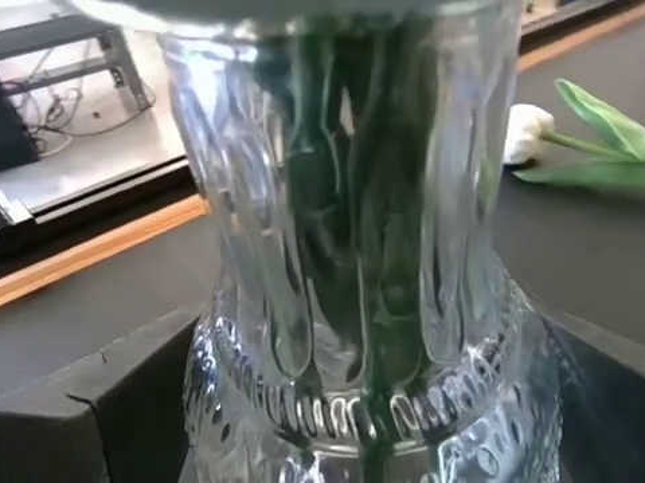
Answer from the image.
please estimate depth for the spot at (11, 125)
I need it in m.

Roughly 2.437 m from the viewpoint.

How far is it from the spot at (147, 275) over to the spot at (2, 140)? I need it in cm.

Around 283.6 cm, point to point.

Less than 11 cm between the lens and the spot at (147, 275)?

No.

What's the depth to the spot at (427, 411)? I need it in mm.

Approximately 66 mm.

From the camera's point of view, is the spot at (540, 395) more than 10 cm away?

No.

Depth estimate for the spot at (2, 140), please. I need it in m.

Depth: 2.412 m.

